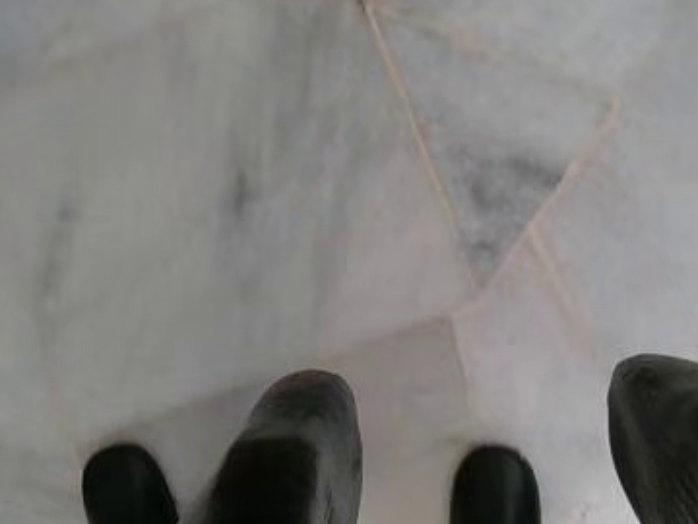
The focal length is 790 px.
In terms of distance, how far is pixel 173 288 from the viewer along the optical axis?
69.3 centimetres

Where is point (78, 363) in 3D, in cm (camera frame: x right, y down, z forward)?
(-23.4, 9.0, 70.1)

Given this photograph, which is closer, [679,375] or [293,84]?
[679,375]

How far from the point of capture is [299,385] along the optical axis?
0.309 ft

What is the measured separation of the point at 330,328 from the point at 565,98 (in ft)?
0.903

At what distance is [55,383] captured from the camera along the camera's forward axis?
2.305 feet

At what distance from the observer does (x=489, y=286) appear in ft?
2.130

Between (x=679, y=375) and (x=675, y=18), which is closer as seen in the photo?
(x=679, y=375)

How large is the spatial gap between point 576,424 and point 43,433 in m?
0.458

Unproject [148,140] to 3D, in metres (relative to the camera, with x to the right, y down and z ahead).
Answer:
(-0.173, -0.104, 0.708)

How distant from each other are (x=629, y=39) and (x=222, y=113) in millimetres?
350

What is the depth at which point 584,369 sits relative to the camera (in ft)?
2.068

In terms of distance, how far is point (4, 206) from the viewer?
2.378 feet

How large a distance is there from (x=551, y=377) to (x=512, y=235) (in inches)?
4.78

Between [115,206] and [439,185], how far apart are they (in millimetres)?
283

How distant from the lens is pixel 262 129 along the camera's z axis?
0.692 m

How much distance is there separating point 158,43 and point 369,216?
24.2cm

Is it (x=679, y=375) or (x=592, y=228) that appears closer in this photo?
(x=679, y=375)

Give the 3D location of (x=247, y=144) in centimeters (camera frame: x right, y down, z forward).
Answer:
(-8.6, -9.9, 69.3)

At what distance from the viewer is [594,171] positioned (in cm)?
64.4

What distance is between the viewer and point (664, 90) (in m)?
0.641
